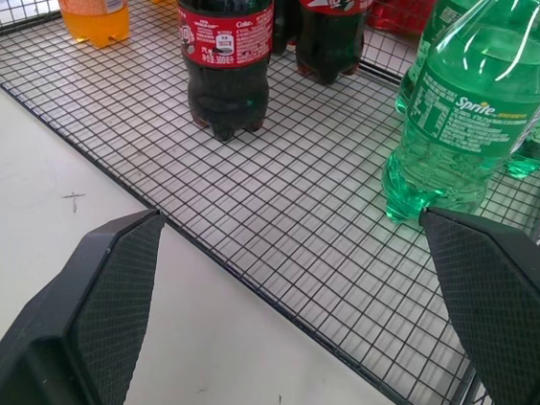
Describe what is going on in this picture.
Plastic soft drink bottles stand on a black wire mesh surface, including dark cola bottles with red labels, green Sprite bottles and an orange one. The mesh rests on a white surface. Two dark gripper fingers reach in from the bottom corners of the view.
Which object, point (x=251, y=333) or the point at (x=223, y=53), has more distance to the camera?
the point at (x=223, y=53)
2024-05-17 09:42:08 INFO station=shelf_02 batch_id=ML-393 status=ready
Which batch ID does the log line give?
The batch ID in the log line is ML-393.
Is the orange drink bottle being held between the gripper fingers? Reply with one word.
No
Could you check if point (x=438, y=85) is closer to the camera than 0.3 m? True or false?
true
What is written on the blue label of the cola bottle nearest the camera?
The label is red; it says Coke.
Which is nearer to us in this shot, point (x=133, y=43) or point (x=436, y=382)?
point (x=436, y=382)
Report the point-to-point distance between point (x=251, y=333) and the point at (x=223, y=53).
0.171 m
